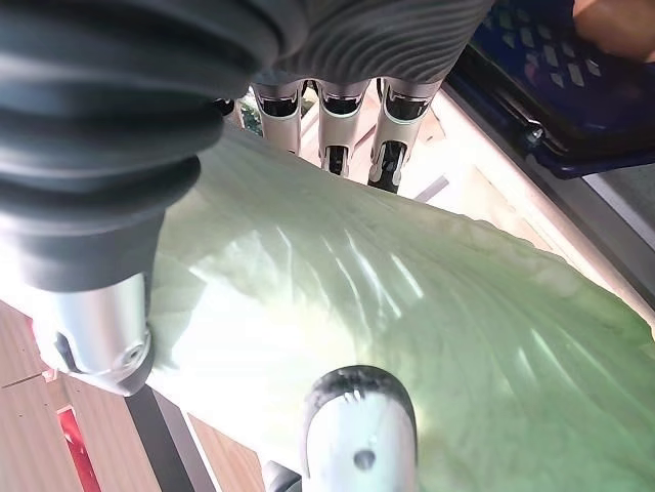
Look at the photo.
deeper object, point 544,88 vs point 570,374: Point 544,88.
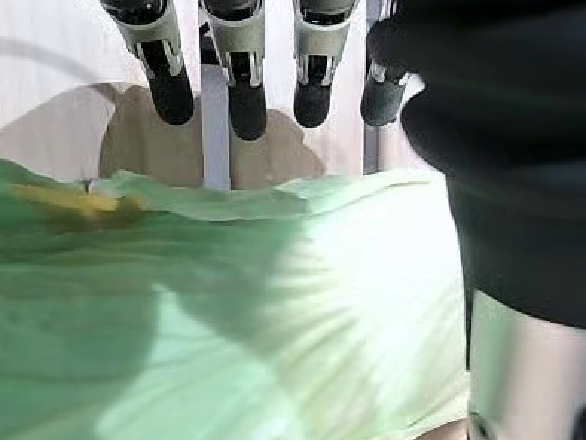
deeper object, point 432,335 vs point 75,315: Point 432,335.
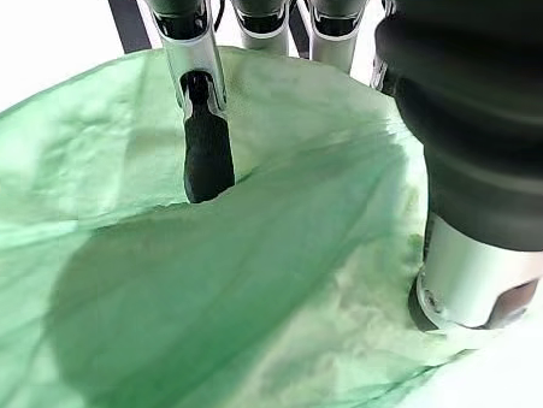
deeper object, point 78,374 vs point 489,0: Point 78,374.
